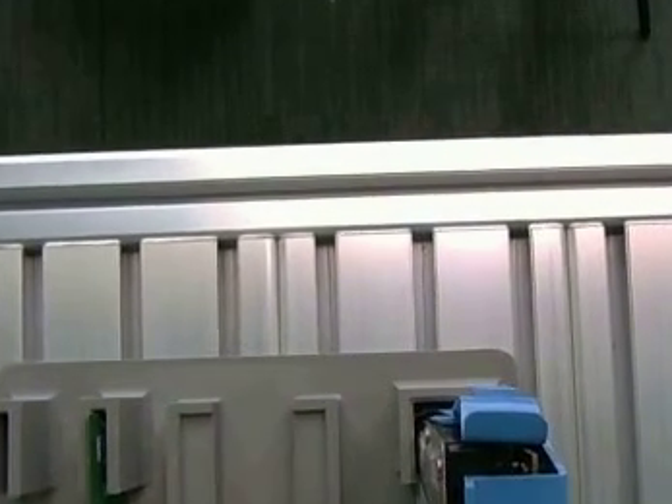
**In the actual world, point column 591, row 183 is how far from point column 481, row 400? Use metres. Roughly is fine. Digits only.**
0.20

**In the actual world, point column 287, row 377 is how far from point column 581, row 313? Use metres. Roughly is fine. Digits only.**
0.12

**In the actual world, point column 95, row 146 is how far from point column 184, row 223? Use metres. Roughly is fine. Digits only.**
0.94

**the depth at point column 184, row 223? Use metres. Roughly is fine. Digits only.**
0.33

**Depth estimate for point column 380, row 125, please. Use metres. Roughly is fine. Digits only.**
1.18

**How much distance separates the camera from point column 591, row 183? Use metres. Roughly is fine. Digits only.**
0.32

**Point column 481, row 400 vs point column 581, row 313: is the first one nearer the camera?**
Yes

